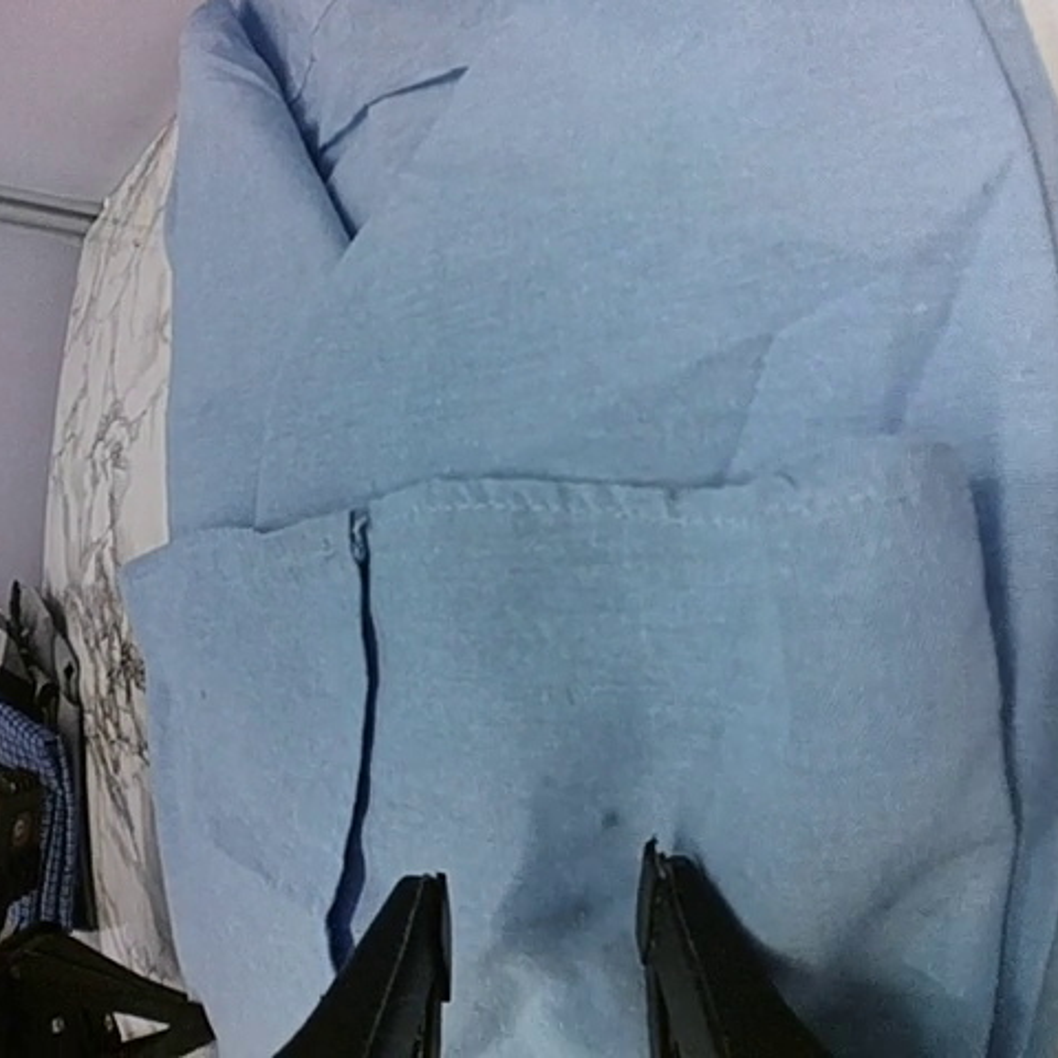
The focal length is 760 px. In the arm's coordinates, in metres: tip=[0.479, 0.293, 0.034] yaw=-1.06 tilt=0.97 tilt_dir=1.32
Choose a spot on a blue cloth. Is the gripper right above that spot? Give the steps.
Blue cloth: at (693, 265)
Where the gripper would land: (600, 886)
Error right in the picture: about 0.020 m
Error up in the picture: about 0.087 m
Picture right, in the arm's axes = (cos(yaw), sin(yaw)) = (cos(-1.06), sin(-1.06)) = (0.489, -0.872)
Picture up, in the arm's axes = (-sin(yaw), cos(yaw)) = (0.872, 0.489)
Move = error right * picture right + error up * picture up = 0.020 * (0.489, -0.872) + 0.087 * (0.872, 0.489) = (0.086, 0.025) m
New position = tip + move = (0.479, 0.293) + (0.086, 0.025) = (0.565, 0.318) m
Distance to move = sqrt(0.086^2 + 0.025^2) = 0.090 m
Lined up (within 0.02 m)? 0.090 >= 0.02, so no
